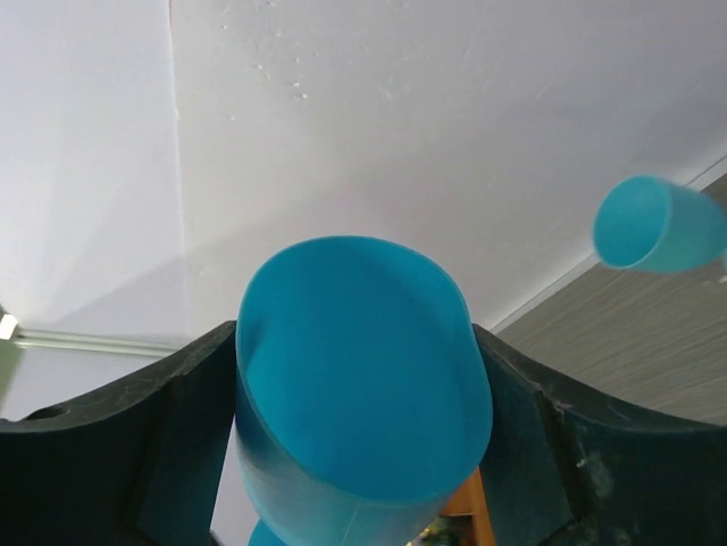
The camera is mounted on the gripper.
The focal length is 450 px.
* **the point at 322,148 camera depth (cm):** 49.1
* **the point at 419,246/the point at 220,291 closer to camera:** point at 419,246
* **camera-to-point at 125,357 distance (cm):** 95.4
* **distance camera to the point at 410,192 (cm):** 55.7
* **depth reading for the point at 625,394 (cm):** 56.3
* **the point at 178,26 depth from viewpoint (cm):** 37.0
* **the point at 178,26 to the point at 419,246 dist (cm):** 41.1
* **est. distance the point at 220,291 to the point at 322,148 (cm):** 39.5
